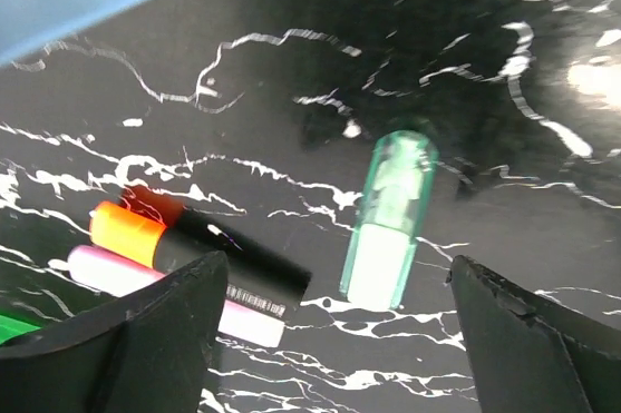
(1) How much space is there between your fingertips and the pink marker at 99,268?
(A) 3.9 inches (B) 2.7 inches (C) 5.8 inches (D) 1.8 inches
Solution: C
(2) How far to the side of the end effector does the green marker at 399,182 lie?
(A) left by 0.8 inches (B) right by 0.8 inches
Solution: B
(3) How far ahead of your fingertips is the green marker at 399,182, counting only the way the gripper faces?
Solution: 0.9 inches.
